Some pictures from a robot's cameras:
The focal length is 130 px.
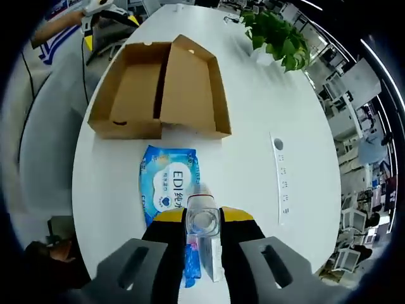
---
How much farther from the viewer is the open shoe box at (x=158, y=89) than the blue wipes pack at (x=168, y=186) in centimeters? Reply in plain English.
Along the optical axis, the open shoe box at (x=158, y=89) is offset behind the blue wipes pack at (x=168, y=186) by 10.2 centimetres.
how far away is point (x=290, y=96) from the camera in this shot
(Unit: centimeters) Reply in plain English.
The distance between the camera and point (x=290, y=96) comes out to 49.1 centimetres.
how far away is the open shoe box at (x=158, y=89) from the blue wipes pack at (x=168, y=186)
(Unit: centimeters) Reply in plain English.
Going straight from the blue wipes pack at (x=168, y=186) to the open shoe box at (x=158, y=89) covers 26.9 centimetres.
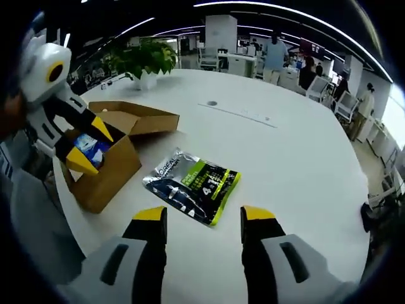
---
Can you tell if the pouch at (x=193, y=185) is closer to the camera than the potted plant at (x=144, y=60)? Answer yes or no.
Yes.
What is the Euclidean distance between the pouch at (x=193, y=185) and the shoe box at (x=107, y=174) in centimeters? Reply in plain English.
distance from the pouch at (x=193, y=185) to the shoe box at (x=107, y=174) is roughly 16.3 centimetres
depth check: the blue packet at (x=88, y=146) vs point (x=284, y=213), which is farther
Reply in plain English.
Of the blue packet at (x=88, y=146) and point (x=284, y=213), the one sitting further away is the blue packet at (x=88, y=146).
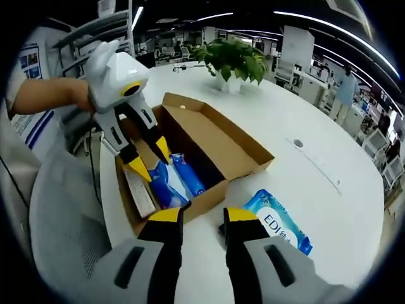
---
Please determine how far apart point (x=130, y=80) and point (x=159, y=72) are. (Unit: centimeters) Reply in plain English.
The distance of point (x=130, y=80) from point (x=159, y=72) is about 121.1 centimetres.
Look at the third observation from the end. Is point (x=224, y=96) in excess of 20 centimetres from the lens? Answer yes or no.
Yes.
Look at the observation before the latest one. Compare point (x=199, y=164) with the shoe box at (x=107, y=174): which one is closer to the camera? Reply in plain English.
Of point (x=199, y=164) and the shoe box at (x=107, y=174), the camera is closer to the shoe box at (x=107, y=174).
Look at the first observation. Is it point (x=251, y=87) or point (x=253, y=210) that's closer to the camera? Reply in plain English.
Weighing point (x=251, y=87) against point (x=253, y=210) for camera distance, the nearer is point (x=253, y=210).
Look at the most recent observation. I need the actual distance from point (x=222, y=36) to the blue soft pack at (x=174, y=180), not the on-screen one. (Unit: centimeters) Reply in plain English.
The segment joining point (x=222, y=36) and the blue soft pack at (x=174, y=180) has a length of 681.5 centimetres.
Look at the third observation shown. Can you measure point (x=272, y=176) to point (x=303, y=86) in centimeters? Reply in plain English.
The distance from point (x=272, y=176) to point (x=303, y=86) is 300.2 centimetres.
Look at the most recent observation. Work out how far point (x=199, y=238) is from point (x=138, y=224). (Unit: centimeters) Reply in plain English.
The estimated distance from point (x=138, y=224) to point (x=199, y=238) is 11.5 centimetres.
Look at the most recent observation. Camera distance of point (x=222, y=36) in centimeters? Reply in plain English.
From where the picture was taken, point (x=222, y=36) is about 445.4 centimetres away.
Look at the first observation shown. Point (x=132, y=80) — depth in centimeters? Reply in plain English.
Point (x=132, y=80) lies at roughly 32.6 centimetres from the camera.
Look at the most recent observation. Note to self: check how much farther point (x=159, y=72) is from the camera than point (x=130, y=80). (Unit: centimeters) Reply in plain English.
Subtracting the depth of point (x=130, y=80) from that of point (x=159, y=72) gives 95.9 centimetres.
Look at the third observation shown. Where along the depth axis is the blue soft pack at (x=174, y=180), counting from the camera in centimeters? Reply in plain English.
Measured from the camera, the blue soft pack at (x=174, y=180) is 22.8 centimetres away.
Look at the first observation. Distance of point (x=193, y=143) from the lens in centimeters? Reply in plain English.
The estimated depth of point (x=193, y=143) from the camera is 31.3 centimetres.
